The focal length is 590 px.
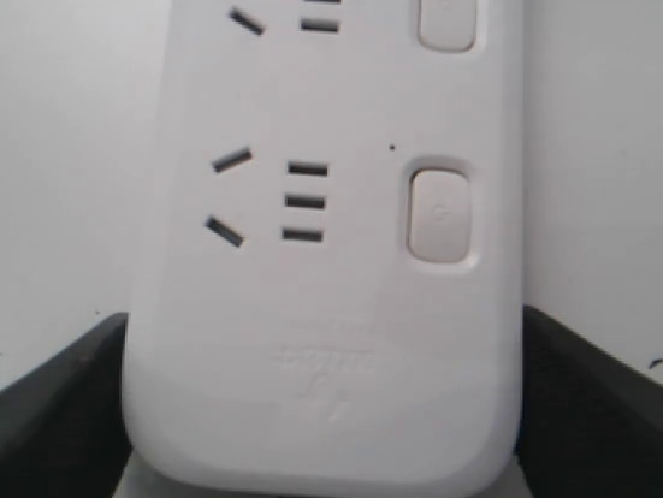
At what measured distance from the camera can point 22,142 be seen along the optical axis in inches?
5.46

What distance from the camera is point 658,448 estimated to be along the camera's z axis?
0.267 feet

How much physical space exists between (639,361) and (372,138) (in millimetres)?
84

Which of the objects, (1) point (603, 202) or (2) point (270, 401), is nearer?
(2) point (270, 401)

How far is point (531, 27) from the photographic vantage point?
0.497ft

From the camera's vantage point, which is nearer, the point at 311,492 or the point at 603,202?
the point at 311,492

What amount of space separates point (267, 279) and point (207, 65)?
43mm

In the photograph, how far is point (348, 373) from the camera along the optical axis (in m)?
0.103

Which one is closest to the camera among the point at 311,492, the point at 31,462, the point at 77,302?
the point at 31,462

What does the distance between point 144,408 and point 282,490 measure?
0.088ft

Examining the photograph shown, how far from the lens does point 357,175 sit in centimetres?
11.0

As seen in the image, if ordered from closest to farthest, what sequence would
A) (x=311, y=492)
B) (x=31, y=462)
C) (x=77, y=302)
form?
(x=31, y=462)
(x=311, y=492)
(x=77, y=302)

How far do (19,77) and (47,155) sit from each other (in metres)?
0.021

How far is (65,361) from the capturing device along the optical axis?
9.7cm

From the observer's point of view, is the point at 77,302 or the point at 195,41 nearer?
the point at 195,41

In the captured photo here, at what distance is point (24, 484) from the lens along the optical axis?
0.081 m

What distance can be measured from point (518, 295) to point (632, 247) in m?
0.051

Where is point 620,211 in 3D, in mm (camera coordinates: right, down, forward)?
(70, -9, 146)

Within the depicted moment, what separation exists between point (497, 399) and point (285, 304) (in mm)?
40

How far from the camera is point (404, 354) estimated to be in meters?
0.105

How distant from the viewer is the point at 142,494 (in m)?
0.130

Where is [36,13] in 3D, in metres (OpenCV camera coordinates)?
(-0.073, -0.058, 0.143)

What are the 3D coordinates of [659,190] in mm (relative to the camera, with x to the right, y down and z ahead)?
(80, -14, 147)
